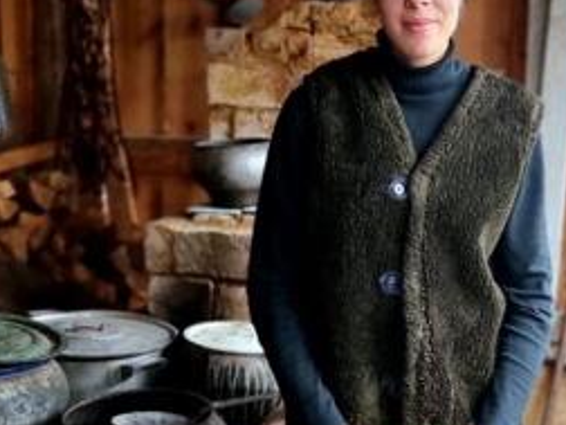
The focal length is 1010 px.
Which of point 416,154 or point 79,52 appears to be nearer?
point 416,154

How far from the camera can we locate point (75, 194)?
482 centimetres

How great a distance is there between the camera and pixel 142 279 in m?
4.49

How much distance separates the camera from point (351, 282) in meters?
1.70

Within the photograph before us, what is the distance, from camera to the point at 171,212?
4.93 m

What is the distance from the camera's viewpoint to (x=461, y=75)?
1.75m

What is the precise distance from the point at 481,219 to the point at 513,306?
20 cm

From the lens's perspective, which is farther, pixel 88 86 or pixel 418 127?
pixel 88 86

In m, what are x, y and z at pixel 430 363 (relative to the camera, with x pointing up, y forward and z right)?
(-0.26, 1.70, 0.25)

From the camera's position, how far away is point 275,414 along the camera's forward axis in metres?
2.86

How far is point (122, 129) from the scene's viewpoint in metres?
4.94

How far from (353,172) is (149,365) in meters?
1.25

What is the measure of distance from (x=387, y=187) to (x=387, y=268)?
5.4 inches

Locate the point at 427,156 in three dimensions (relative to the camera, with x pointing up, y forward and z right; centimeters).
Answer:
(9, 169, 24)

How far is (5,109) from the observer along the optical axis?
4426 millimetres

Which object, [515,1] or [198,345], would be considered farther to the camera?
[515,1]

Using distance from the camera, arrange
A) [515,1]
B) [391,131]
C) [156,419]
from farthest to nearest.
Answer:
1. [515,1]
2. [156,419]
3. [391,131]

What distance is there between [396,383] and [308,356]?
0.52 feet

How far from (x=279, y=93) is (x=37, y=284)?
1216 millimetres

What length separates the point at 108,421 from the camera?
243 cm

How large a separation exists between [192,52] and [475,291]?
3.28m

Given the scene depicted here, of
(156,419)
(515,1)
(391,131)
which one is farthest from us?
(515,1)

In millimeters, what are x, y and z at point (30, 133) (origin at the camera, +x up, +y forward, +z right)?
(367, 4822, -1170)
